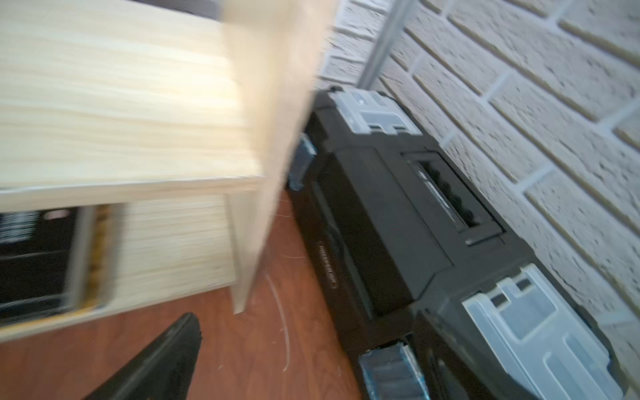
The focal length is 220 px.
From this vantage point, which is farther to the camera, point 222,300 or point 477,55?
point 477,55

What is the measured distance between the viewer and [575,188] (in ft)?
0.915

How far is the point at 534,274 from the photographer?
9.71 inches

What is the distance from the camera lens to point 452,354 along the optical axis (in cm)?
7.0

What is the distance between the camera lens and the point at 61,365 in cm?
21.8

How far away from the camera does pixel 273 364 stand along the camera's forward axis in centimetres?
27.1

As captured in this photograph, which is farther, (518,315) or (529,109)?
(529,109)

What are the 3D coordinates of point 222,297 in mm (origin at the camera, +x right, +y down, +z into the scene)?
(-118, 123, 296)

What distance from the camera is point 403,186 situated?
10.09 inches

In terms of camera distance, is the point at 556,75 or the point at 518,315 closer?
the point at 518,315

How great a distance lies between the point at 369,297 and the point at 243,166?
0.190 metres

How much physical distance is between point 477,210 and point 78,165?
0.353 meters

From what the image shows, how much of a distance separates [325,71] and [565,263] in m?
0.498

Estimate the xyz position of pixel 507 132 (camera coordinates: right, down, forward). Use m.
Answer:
(0.289, -0.089, 0.329)

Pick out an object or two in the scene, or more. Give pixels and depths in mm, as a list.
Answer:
- black toolbox (399, 224): 223 mm

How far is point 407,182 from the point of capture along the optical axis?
0.863 feet

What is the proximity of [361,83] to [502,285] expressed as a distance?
0.472 metres

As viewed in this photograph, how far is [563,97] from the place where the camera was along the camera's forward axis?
27.9 centimetres
